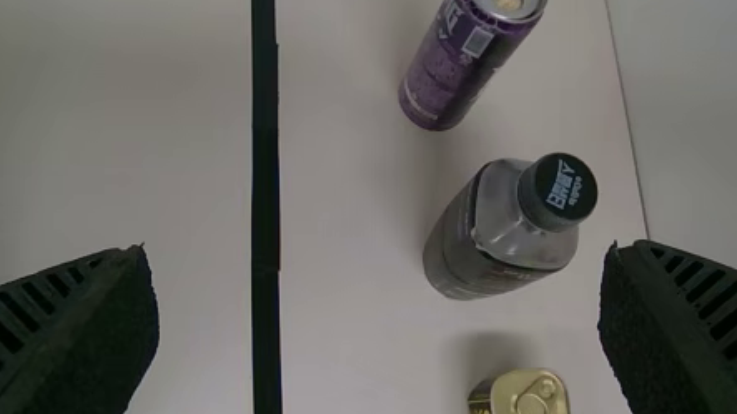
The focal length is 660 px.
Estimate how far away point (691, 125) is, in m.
0.503
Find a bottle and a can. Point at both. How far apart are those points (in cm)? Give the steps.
Bottle: pixel (508, 233), depth ≈ 36.3 cm
Can: pixel (493, 5), depth ≈ 38.4 cm
Difference across the image ≈ 13.4 cm
Depth difference = 38.4 - 36.3 = 2.1 cm
Total distance = sqrt(difference across the image^2 + depth difference^2) = sqrt(13.4^2 + 2.1^2) = 13.6 cm
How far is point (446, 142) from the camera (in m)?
0.518
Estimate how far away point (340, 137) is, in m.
0.493
